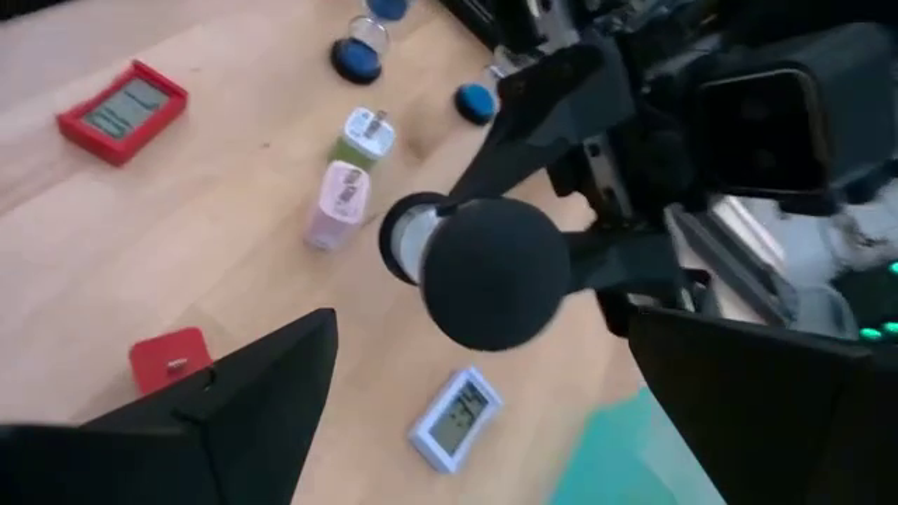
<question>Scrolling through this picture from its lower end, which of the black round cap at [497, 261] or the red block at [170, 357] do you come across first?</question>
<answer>The red block</answer>
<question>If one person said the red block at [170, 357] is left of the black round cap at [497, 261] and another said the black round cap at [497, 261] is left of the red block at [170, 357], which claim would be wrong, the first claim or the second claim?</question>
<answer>The second claim</answer>
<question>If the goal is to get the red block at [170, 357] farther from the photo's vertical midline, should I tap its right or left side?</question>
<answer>Right</answer>
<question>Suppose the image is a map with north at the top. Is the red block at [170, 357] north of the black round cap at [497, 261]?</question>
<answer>No</answer>
